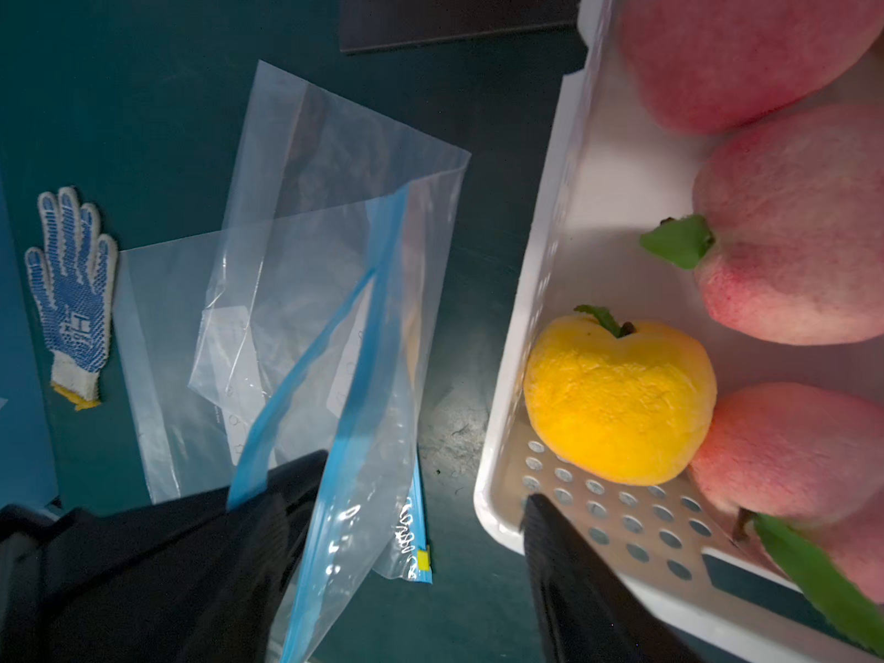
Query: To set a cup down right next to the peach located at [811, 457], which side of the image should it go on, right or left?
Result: right
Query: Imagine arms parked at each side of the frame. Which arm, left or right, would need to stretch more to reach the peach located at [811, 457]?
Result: left
